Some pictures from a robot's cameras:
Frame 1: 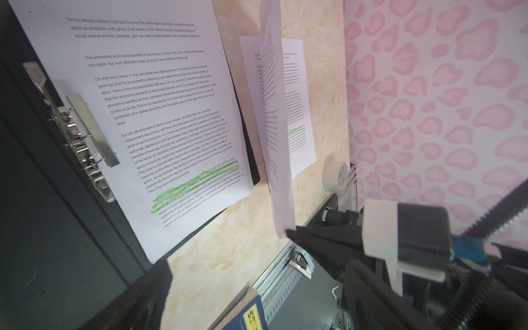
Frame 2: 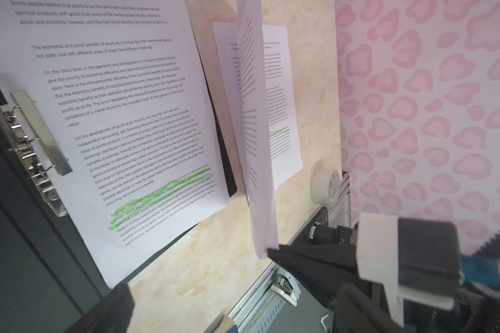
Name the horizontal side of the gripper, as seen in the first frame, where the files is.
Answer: left
